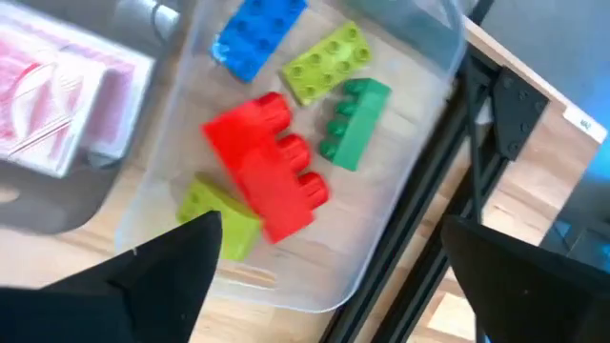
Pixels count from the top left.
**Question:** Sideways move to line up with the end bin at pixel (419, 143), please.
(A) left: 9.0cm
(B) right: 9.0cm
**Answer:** B

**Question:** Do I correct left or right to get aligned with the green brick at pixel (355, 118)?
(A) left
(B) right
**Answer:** B

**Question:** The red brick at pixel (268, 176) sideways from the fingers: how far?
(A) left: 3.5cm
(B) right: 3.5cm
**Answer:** A

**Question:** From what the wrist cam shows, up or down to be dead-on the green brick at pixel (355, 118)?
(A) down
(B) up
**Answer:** B

